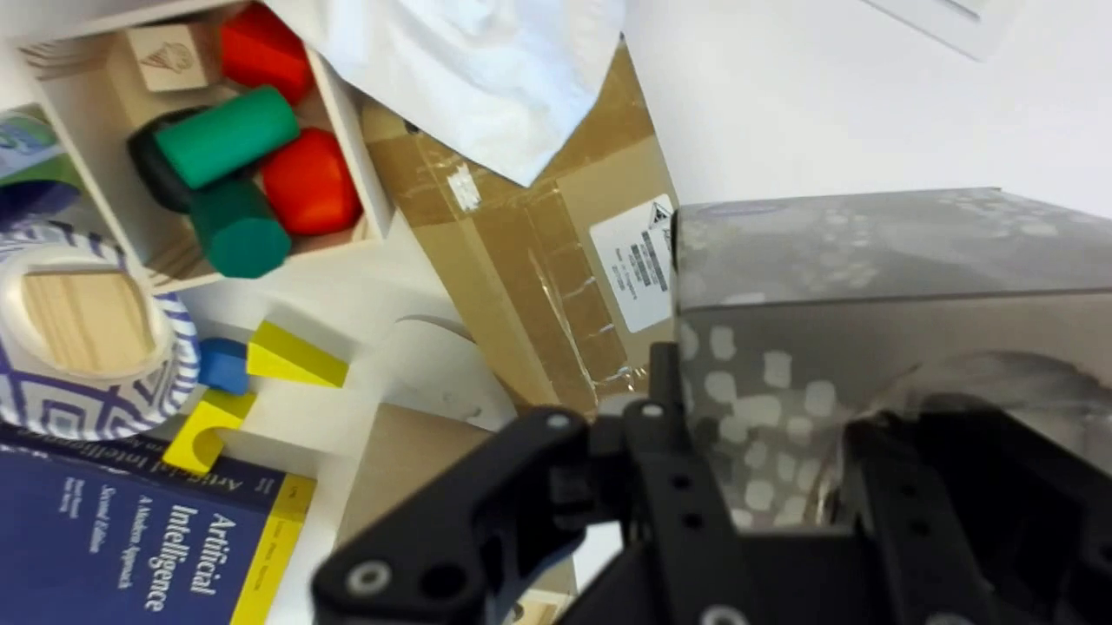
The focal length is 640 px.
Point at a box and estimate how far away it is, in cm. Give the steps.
Position in the image: (550, 253)
Endpoints: (437, 271), (673, 195)
Size in pixels = sqrt((673 - 437)^2 + (271 - 195)^2) = 248 px
Real size: about 14.6 cm
Distance = focal length * real size / size in pixels = 640 * 14.6 / 248 = 37.7 cm
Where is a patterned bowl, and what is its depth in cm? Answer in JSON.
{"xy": [63, 404], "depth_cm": 40.7}
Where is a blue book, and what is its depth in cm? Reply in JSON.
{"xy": [144, 543], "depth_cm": 44.3}
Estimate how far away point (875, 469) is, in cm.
10.1
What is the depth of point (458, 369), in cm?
43.7
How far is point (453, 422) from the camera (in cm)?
45.4
